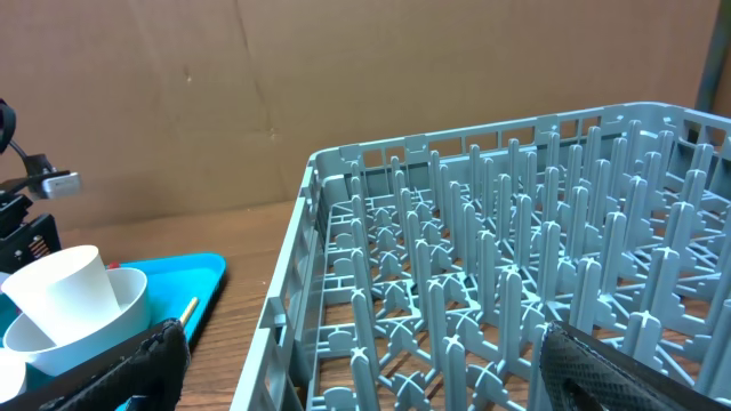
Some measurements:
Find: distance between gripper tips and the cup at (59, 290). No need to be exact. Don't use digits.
Thirty-six centimetres.

